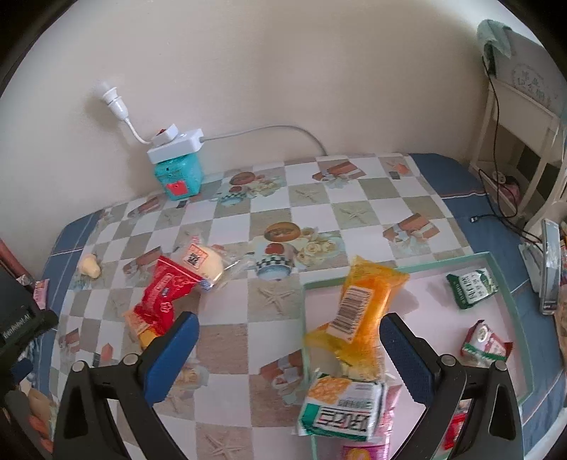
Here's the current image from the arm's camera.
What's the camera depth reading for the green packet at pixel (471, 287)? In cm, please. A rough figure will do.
20cm
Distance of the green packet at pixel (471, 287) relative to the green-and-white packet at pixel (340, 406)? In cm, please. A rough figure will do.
22cm
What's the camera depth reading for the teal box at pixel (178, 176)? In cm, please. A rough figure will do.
36cm
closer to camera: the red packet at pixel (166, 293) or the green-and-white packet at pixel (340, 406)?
The green-and-white packet
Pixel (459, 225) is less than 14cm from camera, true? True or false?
False
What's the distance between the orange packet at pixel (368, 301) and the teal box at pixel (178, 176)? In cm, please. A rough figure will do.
38cm
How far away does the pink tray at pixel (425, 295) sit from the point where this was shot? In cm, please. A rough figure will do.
23cm
